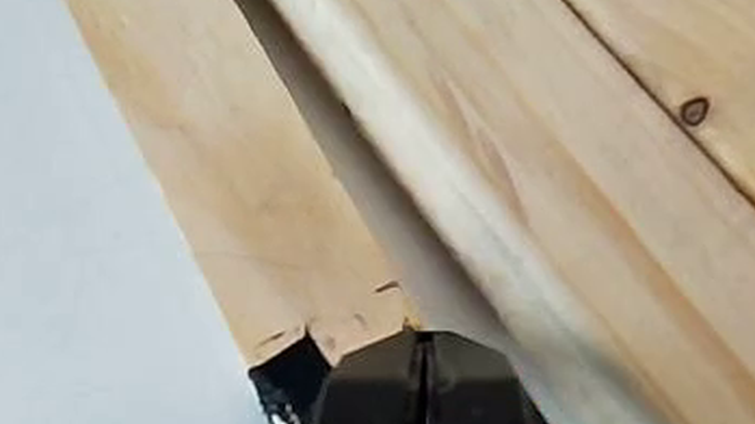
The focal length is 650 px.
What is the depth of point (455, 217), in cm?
11.0
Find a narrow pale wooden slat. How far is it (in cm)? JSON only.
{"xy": [176, 124], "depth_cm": 11.2}
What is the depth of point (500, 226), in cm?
10.5
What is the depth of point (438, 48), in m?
0.115
